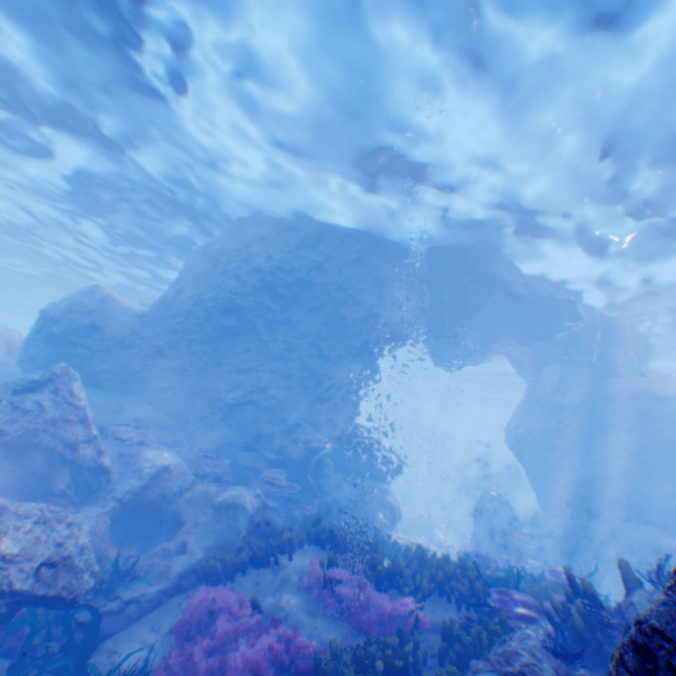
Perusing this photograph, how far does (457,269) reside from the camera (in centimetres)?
1810

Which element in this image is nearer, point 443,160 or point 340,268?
point 443,160

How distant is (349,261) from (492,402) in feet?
143

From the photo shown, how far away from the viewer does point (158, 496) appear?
11725mm

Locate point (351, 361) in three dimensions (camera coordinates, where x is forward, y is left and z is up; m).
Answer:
(17.78, -0.56, -1.01)

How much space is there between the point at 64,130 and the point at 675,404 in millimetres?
26331

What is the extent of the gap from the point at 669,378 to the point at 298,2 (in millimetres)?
21821

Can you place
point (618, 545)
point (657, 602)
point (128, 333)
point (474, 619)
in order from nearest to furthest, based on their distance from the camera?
point (657, 602) < point (474, 619) < point (128, 333) < point (618, 545)

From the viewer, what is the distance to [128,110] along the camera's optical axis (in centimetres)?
1346

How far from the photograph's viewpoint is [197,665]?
7069 millimetres

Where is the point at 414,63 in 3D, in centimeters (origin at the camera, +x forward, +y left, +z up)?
(1013, -167, 592)

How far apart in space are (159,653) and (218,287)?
38.2 ft

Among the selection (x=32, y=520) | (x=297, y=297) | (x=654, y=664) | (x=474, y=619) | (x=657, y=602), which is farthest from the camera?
(x=297, y=297)

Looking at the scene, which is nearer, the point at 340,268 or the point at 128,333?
the point at 128,333

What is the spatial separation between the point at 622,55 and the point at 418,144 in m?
4.85

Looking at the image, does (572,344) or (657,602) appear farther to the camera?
(572,344)

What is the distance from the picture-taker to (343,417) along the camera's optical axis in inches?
669

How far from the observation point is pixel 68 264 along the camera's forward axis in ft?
97.1

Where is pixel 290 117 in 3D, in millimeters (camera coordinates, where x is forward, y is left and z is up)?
(12496, 1277, 5886)

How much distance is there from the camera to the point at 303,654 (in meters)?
7.12

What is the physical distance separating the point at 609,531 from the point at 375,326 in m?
14.3

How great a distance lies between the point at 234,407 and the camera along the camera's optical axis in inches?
638

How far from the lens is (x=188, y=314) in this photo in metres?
16.3
